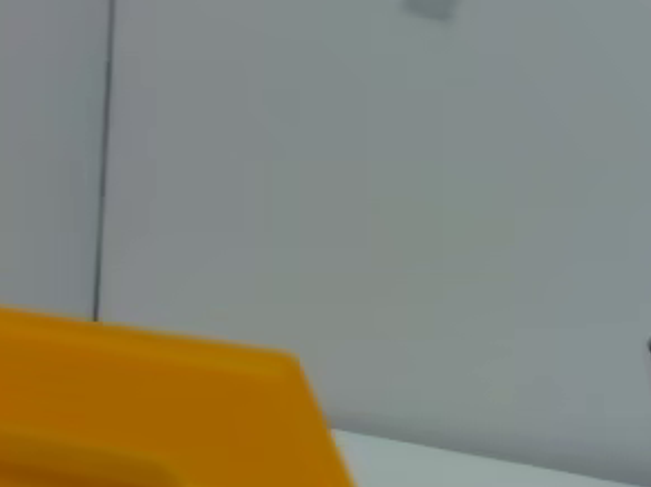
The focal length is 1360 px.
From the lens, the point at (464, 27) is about 77.7 centimetres away.
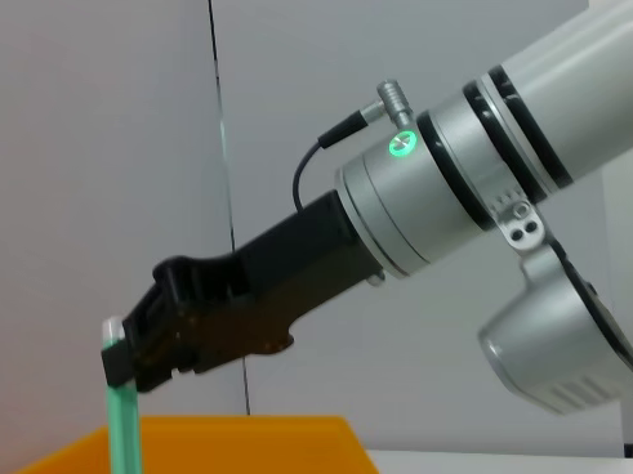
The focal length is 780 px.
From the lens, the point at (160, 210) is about 75.2 centimetres away.
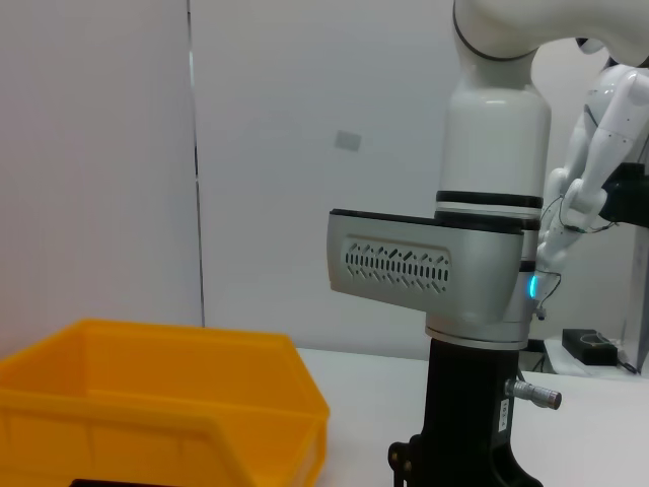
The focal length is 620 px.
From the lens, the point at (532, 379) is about 68.2 centimetres away.
